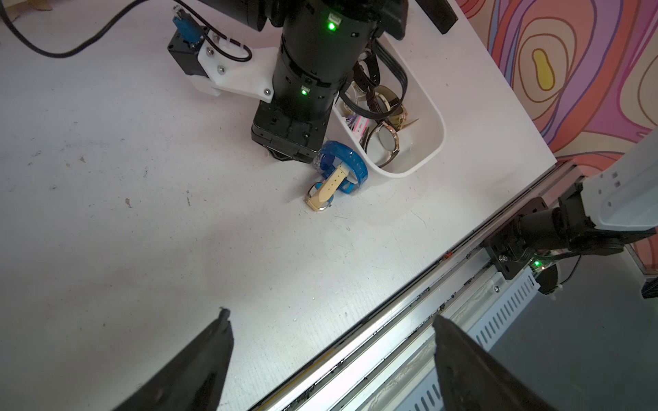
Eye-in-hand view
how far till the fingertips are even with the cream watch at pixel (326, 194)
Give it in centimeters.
17.8 cm
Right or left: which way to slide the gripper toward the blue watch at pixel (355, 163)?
right
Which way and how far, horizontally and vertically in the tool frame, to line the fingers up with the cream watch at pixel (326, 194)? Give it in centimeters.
left 0.4 cm, then down 2.4 cm
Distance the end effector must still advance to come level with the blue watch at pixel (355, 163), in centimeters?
20.9 cm
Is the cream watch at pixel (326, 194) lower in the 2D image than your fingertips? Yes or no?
no
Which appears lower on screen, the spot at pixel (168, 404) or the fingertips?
the spot at pixel (168, 404)
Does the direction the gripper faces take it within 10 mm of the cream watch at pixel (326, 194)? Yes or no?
no
